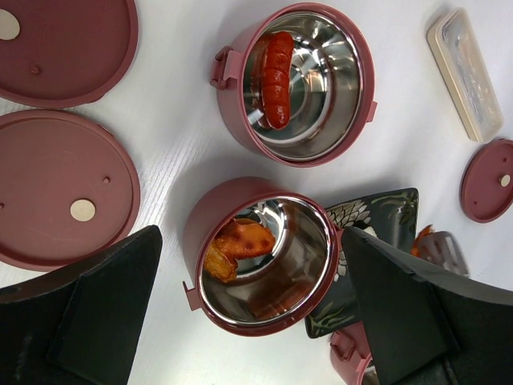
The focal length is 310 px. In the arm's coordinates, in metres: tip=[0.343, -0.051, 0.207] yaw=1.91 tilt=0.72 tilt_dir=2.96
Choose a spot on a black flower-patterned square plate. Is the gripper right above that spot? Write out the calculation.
Black flower-patterned square plate: at (385, 214)
Where the gripper would land: (180, 168)
Gap right in the image ~ 0.274 m
Gap up in the image ~ -0.079 m
Image right, in the arm's axes = (cos(yaw), sin(yaw)) = (cos(1.91), sin(1.91)) = (-0.333, 0.943)
Image up, in the arm's axes = (-sin(yaw), cos(yaw)) = (-0.943, -0.333)
Move = gap right * image right + gap up * image up = 0.274 * (-0.333, 0.943) + (-0.079) * (-0.943, -0.333) = (-0.017, 0.285) m
Goal = tip + move = (0.343, -0.051) + (-0.017, 0.285) = (0.326, 0.234) m
Length of the move = sqrt((-0.017)**2 + 0.285**2) = 0.286 m
Lined up (within 0.02 m)? 0.286 >= 0.02, so no
